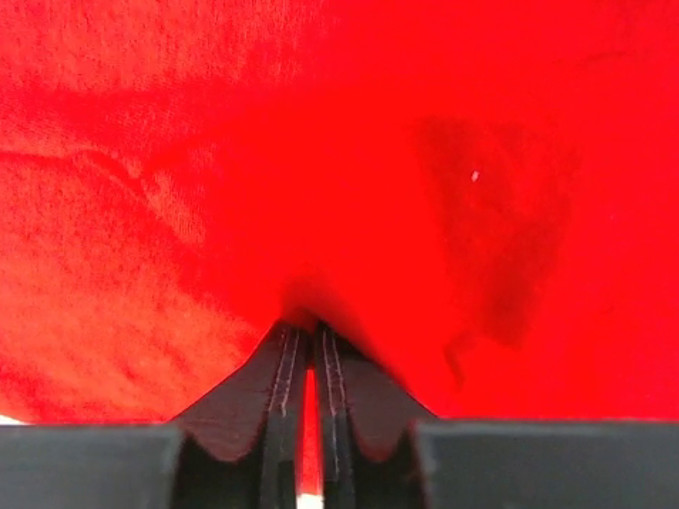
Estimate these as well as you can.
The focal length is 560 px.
- How much distance separates the camera from point (396, 20), in millimetres? Tell me briefly.
- Looks like 101 mm.
- How far does the camera sit from point (493, 256), in millimetres? Tell me briefly.
- Looks like 131 mm.
- What's the depth to point (504, 127), in millimetres? Tell me briefly.
- Looks like 112 mm.
- Estimate the camera's range to point (282, 340). In millimetres, please. Tell me briefly.
- Roughly 121 mm.
- Give the 3D distance separating point (493, 256) and point (282, 340). In millimetres, please. Answer in a sentence.
- My estimate is 52 mm.
- If I'm looking through this camera, how far away is point (524, 127), in millimetres? Tell me briefly.
- About 111 mm from the camera.
- Camera-to-point (353, 172) range, in millimetres? Answer in a sentence.
- I'd say 121 mm.
